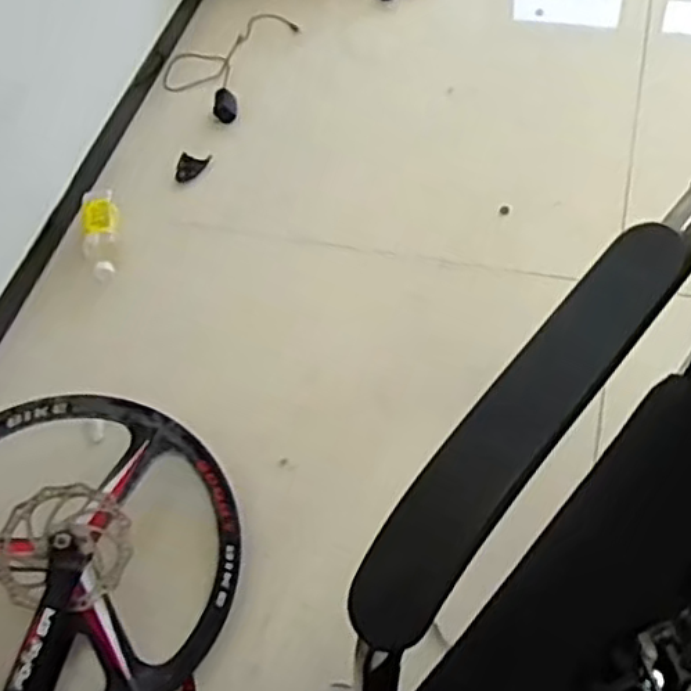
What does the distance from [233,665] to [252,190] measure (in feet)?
2.558

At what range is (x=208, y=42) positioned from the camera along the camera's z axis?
1.635 m

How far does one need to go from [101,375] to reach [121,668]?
441 mm

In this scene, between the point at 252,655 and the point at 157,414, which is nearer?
the point at 252,655

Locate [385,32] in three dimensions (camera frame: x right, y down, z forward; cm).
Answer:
(8.0, -62.0, 159.5)

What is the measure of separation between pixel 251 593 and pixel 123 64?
1.040 meters

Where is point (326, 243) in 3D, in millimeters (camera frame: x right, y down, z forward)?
(-31, -171, 1358)

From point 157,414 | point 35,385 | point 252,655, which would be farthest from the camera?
point 35,385

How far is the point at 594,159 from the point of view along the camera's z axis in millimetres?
1329

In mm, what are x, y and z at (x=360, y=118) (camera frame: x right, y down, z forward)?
(28, -416, 1481)

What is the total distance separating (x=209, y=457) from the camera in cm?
110.3

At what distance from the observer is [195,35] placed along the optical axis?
5.393ft

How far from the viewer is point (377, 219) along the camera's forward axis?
1.375 meters

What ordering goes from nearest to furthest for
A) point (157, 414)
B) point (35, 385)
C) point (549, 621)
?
point (549, 621), point (157, 414), point (35, 385)

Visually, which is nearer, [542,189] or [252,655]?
[252,655]

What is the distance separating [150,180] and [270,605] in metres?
0.752

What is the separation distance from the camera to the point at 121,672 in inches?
38.03

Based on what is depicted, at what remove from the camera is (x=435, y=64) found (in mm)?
1529

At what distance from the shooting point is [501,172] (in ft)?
4.473

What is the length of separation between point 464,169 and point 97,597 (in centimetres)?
86.9

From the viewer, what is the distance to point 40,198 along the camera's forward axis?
52.65 inches

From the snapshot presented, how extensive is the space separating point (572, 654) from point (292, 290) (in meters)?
0.839
